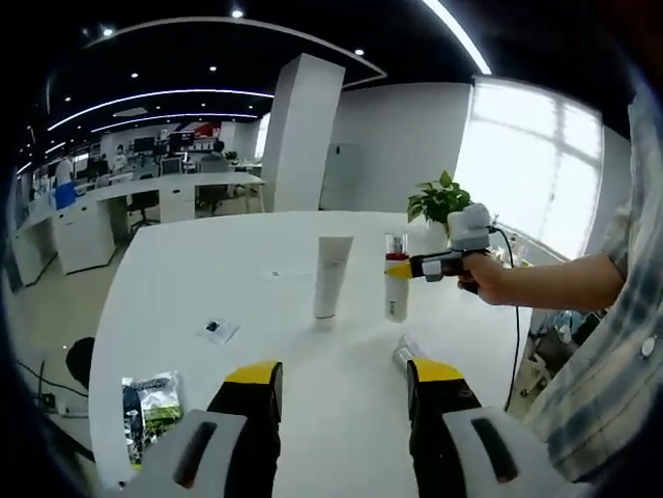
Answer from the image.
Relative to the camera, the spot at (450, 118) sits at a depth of 6.4 ft.
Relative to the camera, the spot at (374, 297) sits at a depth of 1.8 ft.
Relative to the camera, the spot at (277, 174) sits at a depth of 8.1 ft.
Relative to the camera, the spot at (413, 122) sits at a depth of 7.6 ft.
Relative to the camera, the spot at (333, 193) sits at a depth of 11.6 ft.
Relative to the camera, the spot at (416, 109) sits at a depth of 7.3 ft.
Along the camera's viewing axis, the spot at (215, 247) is 2.1 ft out.
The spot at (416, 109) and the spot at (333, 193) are 6.3 ft apart.
